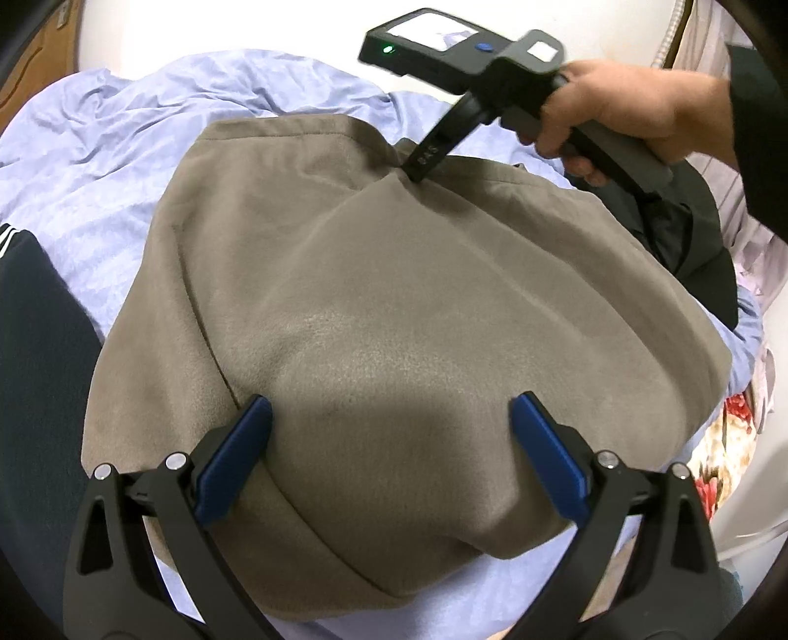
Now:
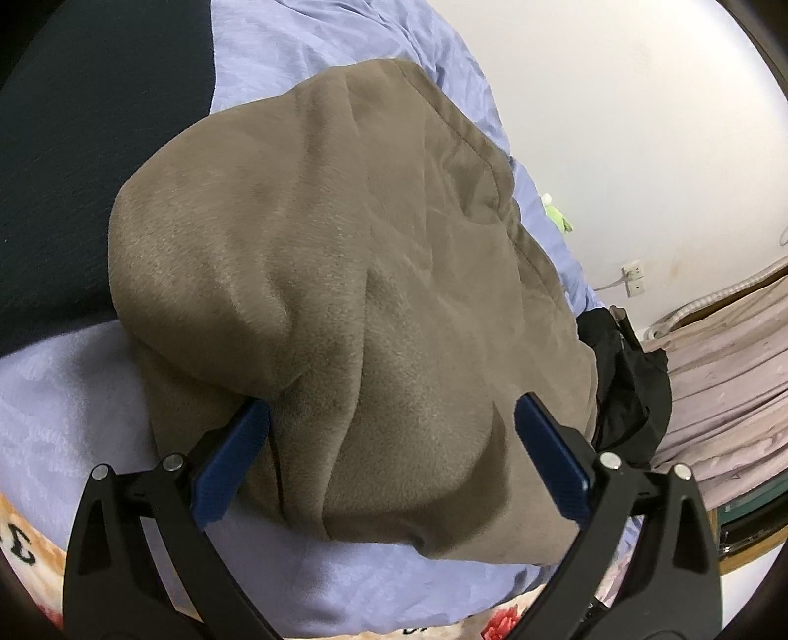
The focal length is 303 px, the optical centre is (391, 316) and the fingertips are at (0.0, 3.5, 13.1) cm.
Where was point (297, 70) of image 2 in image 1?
[140, 232]
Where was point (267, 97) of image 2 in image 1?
[133, 280]
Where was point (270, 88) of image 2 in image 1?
[132, 270]
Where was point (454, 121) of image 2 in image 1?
[284, 129]
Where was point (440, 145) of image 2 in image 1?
[288, 156]
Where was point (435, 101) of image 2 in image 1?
[255, 130]
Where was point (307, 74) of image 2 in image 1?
[147, 228]
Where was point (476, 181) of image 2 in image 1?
[343, 156]
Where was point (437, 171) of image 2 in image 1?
[302, 179]
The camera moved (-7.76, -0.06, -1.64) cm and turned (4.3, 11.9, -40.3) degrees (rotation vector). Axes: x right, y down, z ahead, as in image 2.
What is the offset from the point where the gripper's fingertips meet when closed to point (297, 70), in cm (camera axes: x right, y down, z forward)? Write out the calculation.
Same point in image 1: (140, 232)
Lens distortion: too large to triangulate
Estimated depth ≈ 17.2 cm
Right of the camera ≈ -7.5 cm
Down from the camera ≈ -19.7 cm
Offset = (right, down, depth) - fingertips = (-7.5, -19.7, 17.2) - (0.0, 3.5, 13.1) = (-7.5, -23.2, 4.1) cm
Between the fingers? no
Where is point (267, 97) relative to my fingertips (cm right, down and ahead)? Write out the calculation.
Same point in image 1: (133, 280)
Lens distortion: too large to triangulate
Estimated depth ≈ 14.8 cm
Right of the camera ≈ -8.2 cm
Down from the camera ≈ -14.5 cm
Offset = (right, down, depth) - fingertips = (-8.2, -14.5, 14.8) - (0.0, 3.5, 13.1) = (-8.2, -18.0, 1.7) cm
Between the fingers? no
